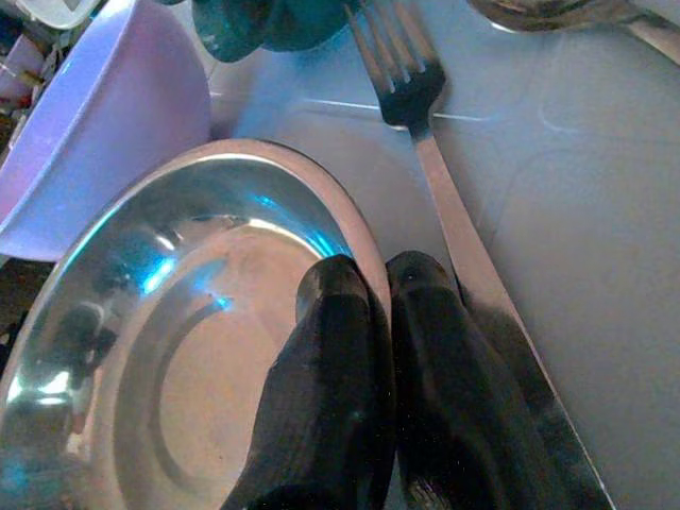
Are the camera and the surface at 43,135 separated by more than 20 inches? No
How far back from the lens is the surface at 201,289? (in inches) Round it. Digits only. 6
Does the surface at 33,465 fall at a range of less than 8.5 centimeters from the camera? No
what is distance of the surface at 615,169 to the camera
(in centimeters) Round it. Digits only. 9
